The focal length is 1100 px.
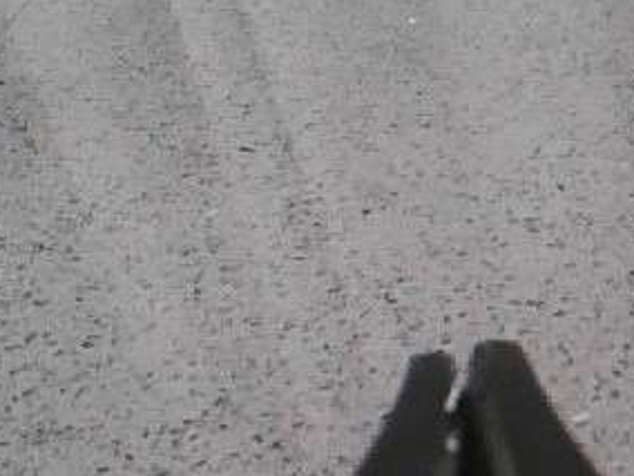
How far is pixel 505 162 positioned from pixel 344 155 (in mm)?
49

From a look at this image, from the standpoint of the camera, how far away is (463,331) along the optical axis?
0.807 feet

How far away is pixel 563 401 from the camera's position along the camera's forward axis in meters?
0.222

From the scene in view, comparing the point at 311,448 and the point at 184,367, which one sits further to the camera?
the point at 184,367

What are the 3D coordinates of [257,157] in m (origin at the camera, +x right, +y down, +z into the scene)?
(-0.018, -0.024, 0.332)

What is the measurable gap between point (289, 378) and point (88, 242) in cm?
9.0

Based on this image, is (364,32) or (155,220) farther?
(364,32)

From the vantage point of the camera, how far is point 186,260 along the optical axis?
0.293 metres

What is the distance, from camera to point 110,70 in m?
0.409

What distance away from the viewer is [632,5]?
37.3cm

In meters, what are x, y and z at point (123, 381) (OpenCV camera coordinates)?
(-0.042, 0.031, 0.257)

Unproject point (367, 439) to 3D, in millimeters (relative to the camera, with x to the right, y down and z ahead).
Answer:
(10, 40, 225)

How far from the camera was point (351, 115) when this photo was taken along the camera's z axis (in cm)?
34.4

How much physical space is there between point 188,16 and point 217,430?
0.242 meters

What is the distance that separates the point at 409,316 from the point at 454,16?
0.567ft

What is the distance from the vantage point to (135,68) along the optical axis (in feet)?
1.334

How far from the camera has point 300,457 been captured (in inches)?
8.87

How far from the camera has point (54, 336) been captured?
0.276m

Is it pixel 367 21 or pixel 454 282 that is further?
pixel 367 21

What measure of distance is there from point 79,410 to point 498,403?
0.169 meters

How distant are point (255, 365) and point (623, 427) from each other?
83 millimetres

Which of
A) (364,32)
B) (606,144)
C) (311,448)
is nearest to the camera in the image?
(311,448)

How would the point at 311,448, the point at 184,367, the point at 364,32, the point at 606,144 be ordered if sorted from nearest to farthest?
the point at 311,448 → the point at 184,367 → the point at 606,144 → the point at 364,32
